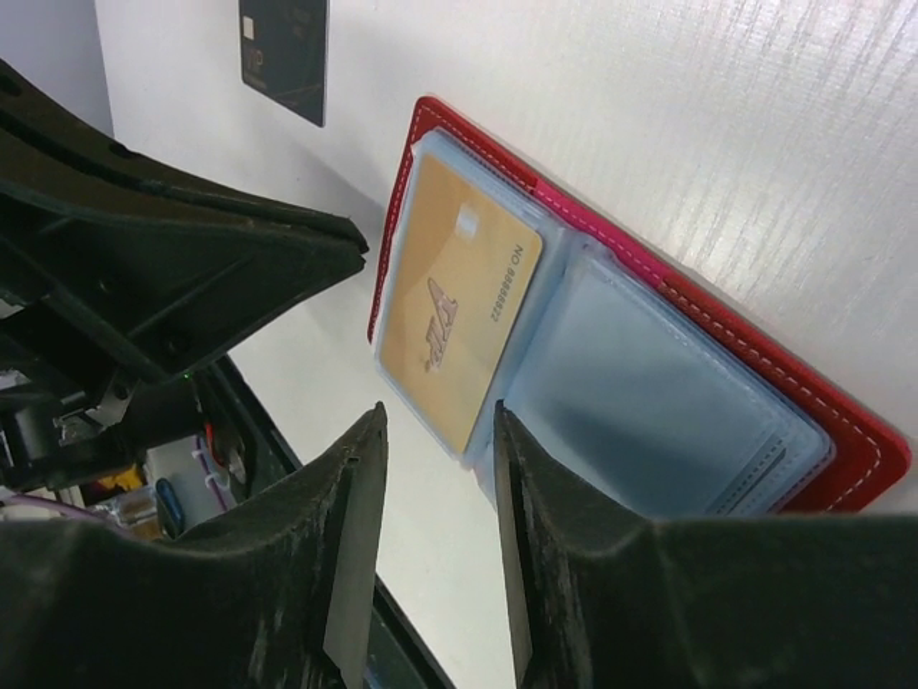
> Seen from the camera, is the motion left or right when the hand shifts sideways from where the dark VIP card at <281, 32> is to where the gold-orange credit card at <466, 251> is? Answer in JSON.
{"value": "right"}
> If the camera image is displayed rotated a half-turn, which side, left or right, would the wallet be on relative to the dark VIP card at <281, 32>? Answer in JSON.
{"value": "left"}
